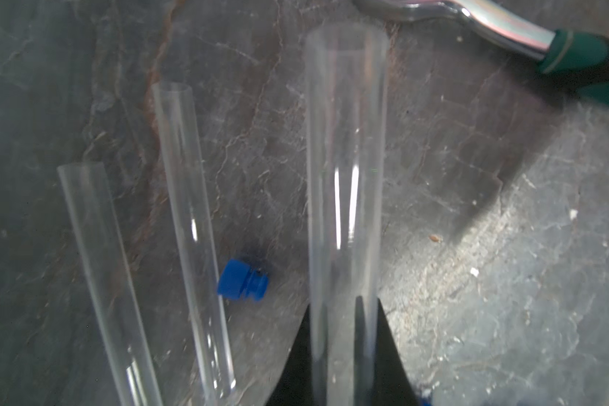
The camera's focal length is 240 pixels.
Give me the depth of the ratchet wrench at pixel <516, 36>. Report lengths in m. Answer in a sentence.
Looking through the camera, the ratchet wrench at pixel <516, 36> is about 0.104 metres away.

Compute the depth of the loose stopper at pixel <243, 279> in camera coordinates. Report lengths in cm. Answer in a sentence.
The loose stopper at pixel <243, 279> has a depth from the camera of 11.2 centimetres.

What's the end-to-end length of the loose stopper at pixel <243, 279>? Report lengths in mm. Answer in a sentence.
A ruler laid along the loose stopper at pixel <243, 279> would read about 22 millimetres.

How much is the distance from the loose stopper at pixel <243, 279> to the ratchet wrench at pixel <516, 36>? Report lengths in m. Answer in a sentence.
Measured point to point, the loose stopper at pixel <243, 279> and the ratchet wrench at pixel <516, 36> are 0.156 metres apart.

